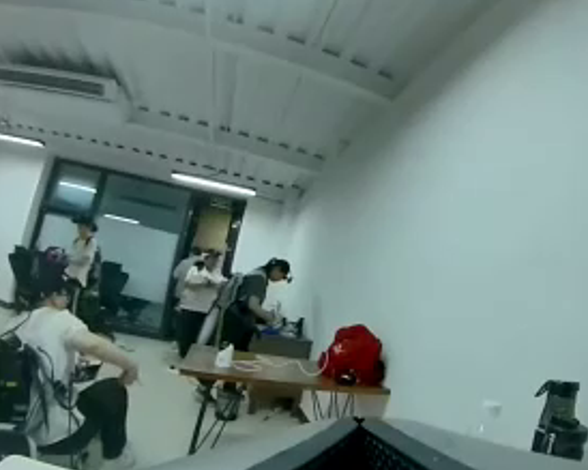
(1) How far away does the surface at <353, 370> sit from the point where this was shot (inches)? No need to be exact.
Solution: Roughly 60in.
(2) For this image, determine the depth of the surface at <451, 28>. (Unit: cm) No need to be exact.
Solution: Roughly 176cm.
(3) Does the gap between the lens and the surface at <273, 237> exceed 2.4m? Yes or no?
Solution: Yes.
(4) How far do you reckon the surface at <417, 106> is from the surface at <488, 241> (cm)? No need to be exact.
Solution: Roughly 127cm.
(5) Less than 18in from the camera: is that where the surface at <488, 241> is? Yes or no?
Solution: No.
